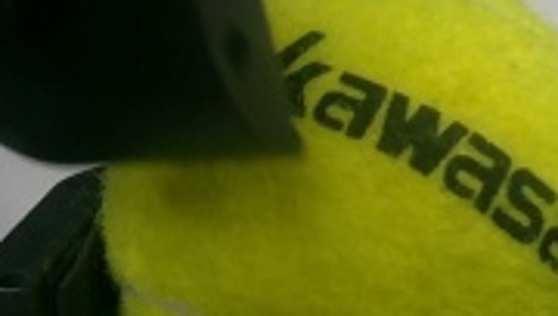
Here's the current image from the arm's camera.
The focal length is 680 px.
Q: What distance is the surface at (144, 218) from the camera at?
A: about 5.6 centimeters
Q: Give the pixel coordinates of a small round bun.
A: small round bun not visible
